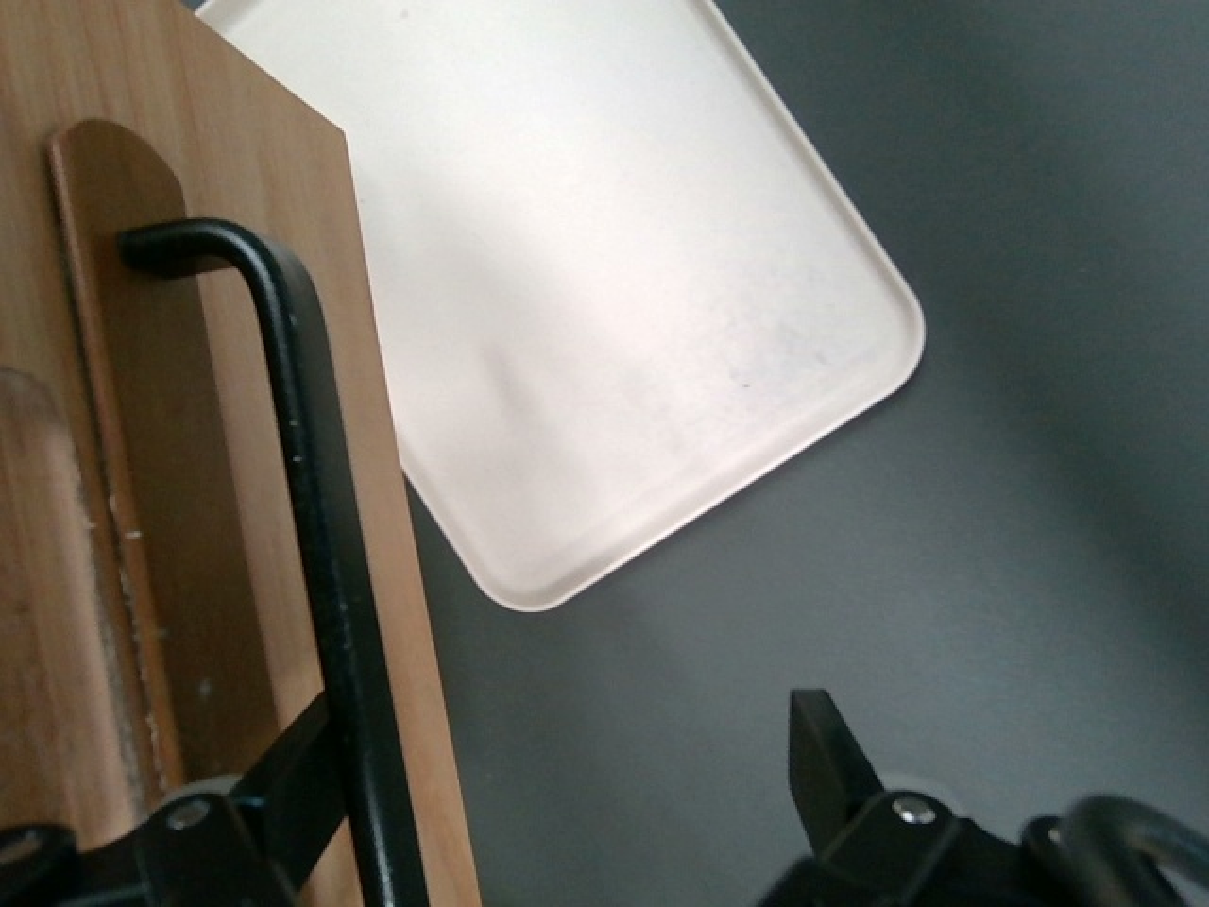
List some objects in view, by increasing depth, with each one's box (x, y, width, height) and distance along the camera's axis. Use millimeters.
wooden cabinet door: [0, 0, 478, 905], 118 mm
white plastic tray: [200, 0, 724, 610], 392 mm

